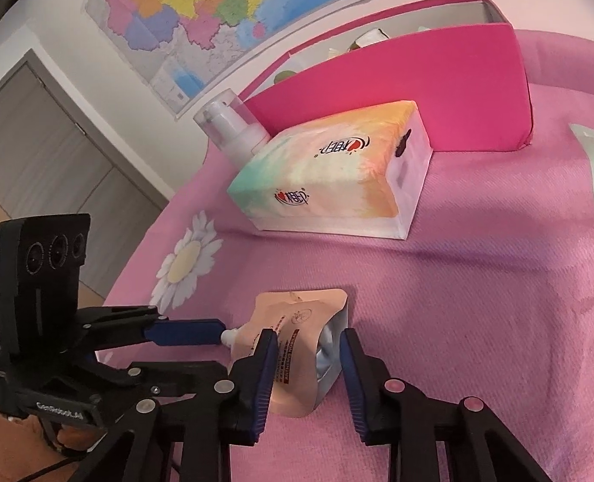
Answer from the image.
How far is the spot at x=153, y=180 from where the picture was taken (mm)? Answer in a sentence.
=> Measured from the camera, the spot at x=153, y=180 is 1341 millimeters away.
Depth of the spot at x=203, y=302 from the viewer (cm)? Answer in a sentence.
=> The distance from the camera to the spot at x=203, y=302 is 22.0 centimeters.
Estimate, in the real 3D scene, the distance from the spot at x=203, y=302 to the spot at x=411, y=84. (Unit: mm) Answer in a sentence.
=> The segment joining the spot at x=203, y=302 and the spot at x=411, y=84 has a length of 234 millimeters.
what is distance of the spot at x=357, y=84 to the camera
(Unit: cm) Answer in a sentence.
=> Measured from the camera, the spot at x=357, y=84 is 15.8 centimeters away.
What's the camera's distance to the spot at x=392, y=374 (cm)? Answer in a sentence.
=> In this image, the depth of the spot at x=392, y=374 is roughly 9.9 centimeters.
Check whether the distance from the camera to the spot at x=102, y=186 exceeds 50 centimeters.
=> yes
